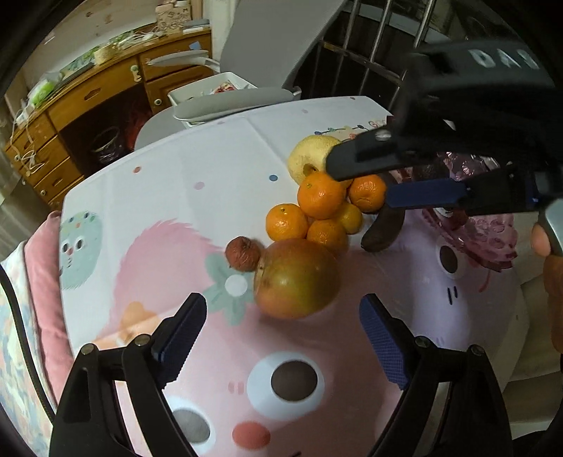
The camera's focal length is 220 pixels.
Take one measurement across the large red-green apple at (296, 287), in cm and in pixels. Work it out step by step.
Actual span ≈ 5.9 cm
Edge pixels: (296, 238), (296, 319)
Span in pixels = 319 − 238 = 81 px
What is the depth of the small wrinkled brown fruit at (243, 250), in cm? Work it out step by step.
Actual span ≈ 3.1 cm
Edge pixels: (235, 269), (250, 238)
Span in pixels = √((250 − 235)² + (269 − 238)²) = 34 px
Depth = focal length × actual span / span in pixels = 220 × 3.1 / 34 = 20.1 cm
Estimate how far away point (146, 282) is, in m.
0.188
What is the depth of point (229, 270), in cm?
20.3
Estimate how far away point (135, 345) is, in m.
0.064
